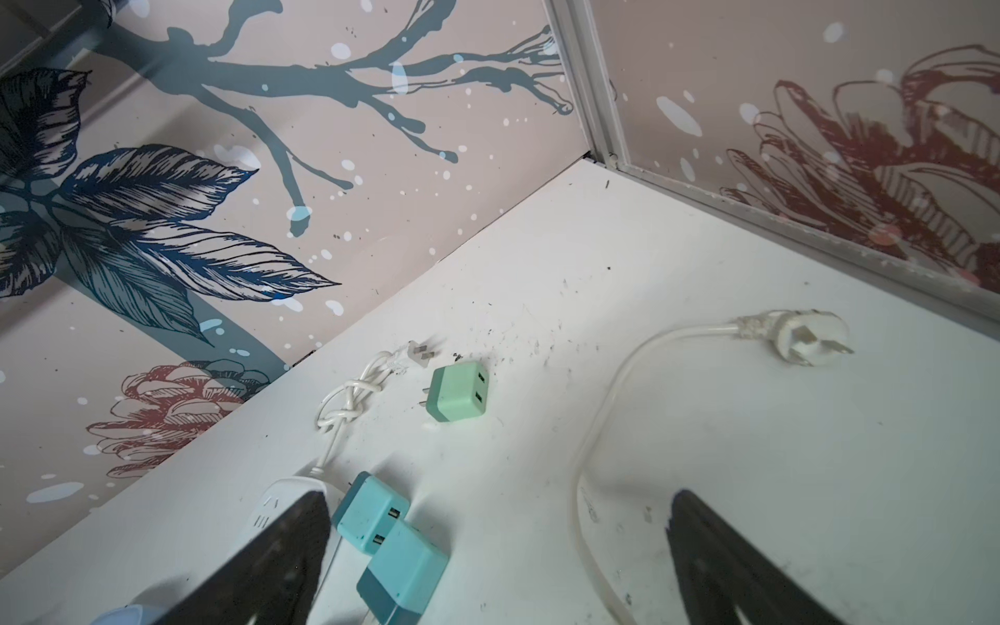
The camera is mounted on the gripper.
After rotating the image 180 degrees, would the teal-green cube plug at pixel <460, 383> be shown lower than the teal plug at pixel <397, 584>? yes
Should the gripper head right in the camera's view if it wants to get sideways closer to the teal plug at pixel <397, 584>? no
